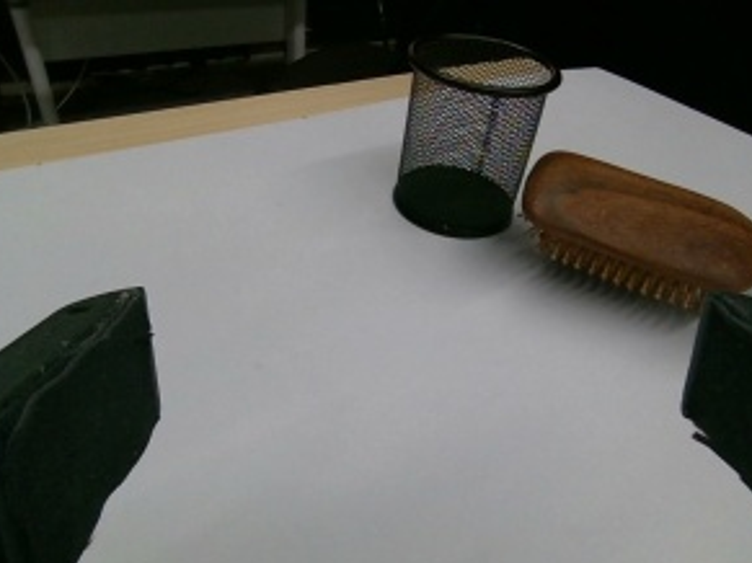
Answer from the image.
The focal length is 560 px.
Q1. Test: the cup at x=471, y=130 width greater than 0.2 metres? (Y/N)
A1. N.

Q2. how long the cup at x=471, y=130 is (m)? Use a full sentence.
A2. End to end, the cup at x=471, y=130 spans about 0.13 metres.

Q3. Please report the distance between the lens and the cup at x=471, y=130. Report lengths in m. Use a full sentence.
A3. The distance from the camera to the cup at x=471, y=130 is 0.31 metres.

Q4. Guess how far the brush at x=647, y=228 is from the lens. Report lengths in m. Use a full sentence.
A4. The brush at x=647, y=228 sits 0.30 metres from the camera.

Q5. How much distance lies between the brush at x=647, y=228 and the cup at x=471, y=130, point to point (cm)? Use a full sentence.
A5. The brush at x=647, y=228 and the cup at x=471, y=130 sit about 11 centimetres from each other.

